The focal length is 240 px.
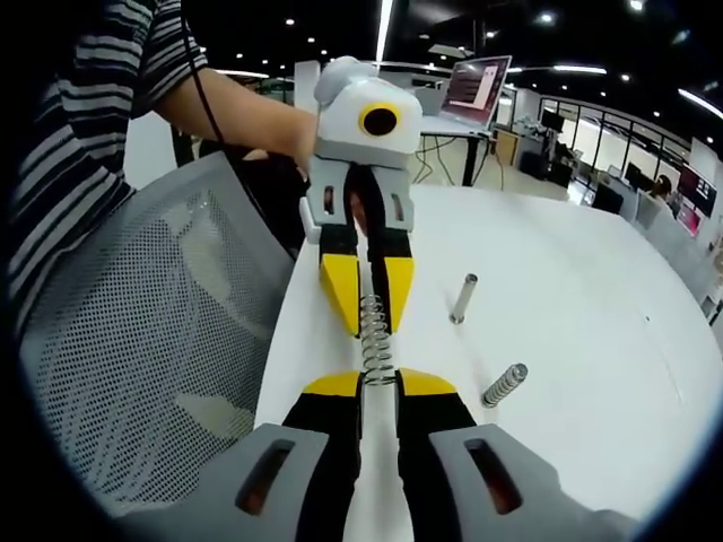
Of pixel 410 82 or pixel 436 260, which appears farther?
pixel 410 82

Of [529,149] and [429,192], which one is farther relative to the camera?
[529,149]

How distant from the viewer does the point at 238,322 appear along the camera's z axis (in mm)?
225

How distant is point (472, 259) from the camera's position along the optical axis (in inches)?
12.91

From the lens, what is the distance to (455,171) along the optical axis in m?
3.18

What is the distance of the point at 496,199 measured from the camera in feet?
1.75

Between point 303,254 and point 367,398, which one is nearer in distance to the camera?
point 367,398

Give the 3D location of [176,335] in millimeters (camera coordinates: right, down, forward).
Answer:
(-177, 61, 159)

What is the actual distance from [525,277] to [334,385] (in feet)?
1.04

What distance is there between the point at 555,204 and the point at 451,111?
1.516ft

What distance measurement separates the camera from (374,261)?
16.2 centimetres

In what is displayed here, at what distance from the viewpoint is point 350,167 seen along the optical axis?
0.17 meters

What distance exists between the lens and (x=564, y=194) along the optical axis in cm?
343.6

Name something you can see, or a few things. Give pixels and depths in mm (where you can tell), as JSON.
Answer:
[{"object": "mesh chair", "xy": [147, 338]}, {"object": "sprung pin", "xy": [504, 383], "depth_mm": 143}, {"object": "spring", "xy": [375, 335], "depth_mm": 131}, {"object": "bare pin", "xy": [463, 297], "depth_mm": 218}]

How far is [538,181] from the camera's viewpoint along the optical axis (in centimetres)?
387.4

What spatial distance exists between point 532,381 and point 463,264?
185 millimetres

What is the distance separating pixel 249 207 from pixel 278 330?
159mm

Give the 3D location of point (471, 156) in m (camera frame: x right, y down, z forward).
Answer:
(0.368, -0.411, 0.752)
